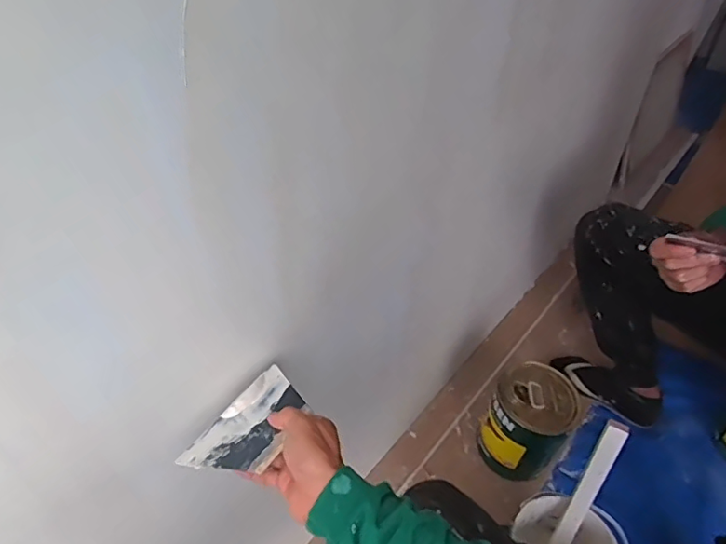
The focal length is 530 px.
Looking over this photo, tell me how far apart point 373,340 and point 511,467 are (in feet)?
1.480

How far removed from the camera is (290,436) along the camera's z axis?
494 millimetres

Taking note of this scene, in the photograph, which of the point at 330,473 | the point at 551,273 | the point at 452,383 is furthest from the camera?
the point at 551,273

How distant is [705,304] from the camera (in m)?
0.955

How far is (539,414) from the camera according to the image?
3.357 feet

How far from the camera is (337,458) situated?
1.579 ft

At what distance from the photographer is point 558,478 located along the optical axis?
1.130 meters

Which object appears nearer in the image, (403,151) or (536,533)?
(403,151)

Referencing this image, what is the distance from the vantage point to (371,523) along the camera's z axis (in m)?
0.420

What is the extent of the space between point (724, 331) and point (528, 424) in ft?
1.301

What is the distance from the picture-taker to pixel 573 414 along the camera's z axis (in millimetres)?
1033

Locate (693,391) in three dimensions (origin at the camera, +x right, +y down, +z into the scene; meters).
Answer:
(0.804, 0.291, 1.281)

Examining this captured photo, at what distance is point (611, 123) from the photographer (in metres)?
1.640

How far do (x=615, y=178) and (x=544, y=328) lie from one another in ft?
2.483

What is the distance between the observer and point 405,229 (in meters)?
0.816

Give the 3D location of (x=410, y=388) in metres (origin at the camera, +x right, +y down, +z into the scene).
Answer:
(0.090, 0.223, 1.007)

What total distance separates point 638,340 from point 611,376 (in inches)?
4.20

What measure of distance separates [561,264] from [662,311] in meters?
0.489

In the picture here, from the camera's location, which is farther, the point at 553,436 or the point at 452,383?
the point at 452,383

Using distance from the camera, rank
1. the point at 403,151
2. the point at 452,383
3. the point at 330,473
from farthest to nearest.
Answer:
the point at 452,383
the point at 403,151
the point at 330,473

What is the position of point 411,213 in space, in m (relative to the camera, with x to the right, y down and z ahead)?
(0.074, -0.089, 0.802)

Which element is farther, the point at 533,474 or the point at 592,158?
the point at 592,158
